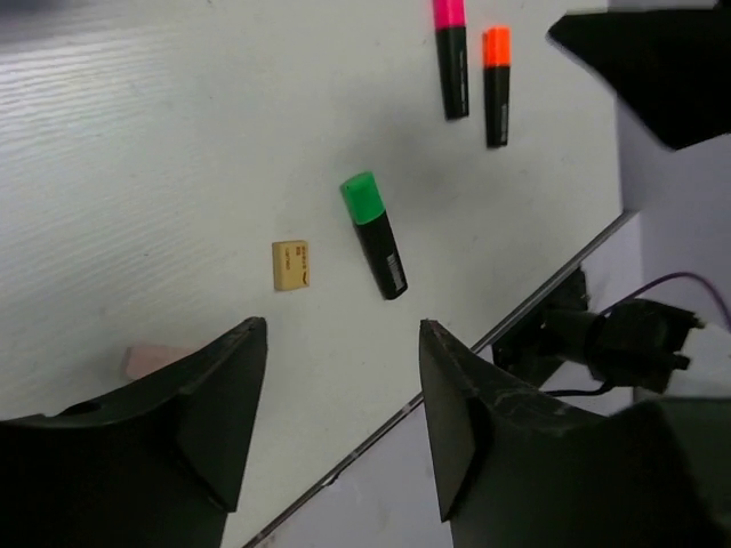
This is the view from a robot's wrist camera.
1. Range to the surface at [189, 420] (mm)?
84
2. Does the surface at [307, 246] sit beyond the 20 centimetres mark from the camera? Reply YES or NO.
YES
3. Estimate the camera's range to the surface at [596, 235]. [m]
0.614
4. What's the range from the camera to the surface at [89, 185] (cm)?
23.3
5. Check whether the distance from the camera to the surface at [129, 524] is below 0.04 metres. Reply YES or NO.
NO
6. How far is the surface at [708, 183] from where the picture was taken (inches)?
23.5
